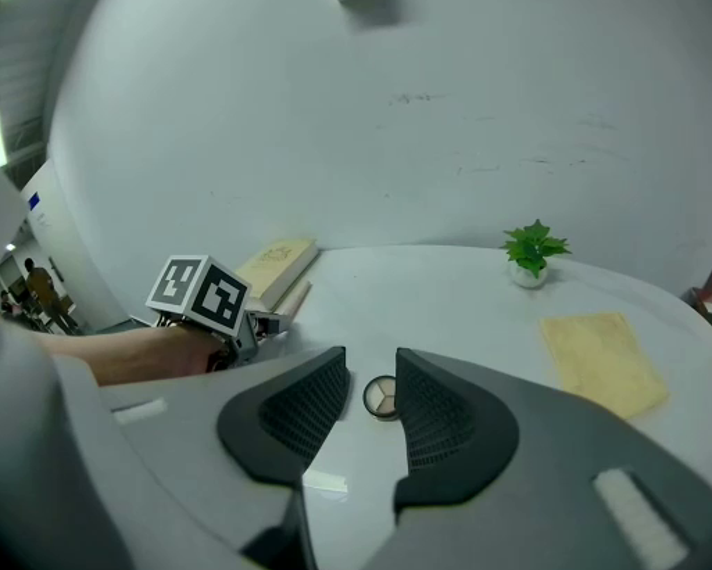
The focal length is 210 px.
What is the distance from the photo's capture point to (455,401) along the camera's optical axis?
0.070m

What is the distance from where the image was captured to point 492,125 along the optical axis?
0.281 meters

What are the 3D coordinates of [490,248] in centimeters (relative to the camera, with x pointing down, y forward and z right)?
(-7.3, 40.5, 29.7)

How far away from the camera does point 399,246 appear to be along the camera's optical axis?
19.42 inches

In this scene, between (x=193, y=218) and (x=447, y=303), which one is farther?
(x=193, y=218)

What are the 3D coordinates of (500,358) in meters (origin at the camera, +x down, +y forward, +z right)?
(0.101, 0.232, 0.181)

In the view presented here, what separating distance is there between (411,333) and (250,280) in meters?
0.332

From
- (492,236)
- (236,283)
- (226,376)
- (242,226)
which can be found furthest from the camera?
(242,226)

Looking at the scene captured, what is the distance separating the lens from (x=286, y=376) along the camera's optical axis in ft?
0.280

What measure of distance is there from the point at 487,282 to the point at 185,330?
0.438 metres

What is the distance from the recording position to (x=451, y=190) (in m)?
0.385

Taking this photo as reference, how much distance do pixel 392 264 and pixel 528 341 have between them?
0.291 metres

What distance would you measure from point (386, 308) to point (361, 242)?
0.224 metres

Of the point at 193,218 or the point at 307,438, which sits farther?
the point at 193,218

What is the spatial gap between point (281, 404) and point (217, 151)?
2.068ft

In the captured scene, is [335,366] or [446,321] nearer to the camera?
[335,366]

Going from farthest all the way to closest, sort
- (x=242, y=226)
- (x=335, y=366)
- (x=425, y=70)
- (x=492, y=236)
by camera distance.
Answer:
1. (x=242, y=226)
2. (x=492, y=236)
3. (x=425, y=70)
4. (x=335, y=366)

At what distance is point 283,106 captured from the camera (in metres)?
0.340

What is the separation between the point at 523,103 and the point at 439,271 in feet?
1.254

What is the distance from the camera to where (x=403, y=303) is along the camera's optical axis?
0.352m

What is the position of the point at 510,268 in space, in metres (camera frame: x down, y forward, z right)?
(-0.022, 0.315, 0.271)

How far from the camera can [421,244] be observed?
0.481 m

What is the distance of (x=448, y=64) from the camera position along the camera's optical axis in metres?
0.229
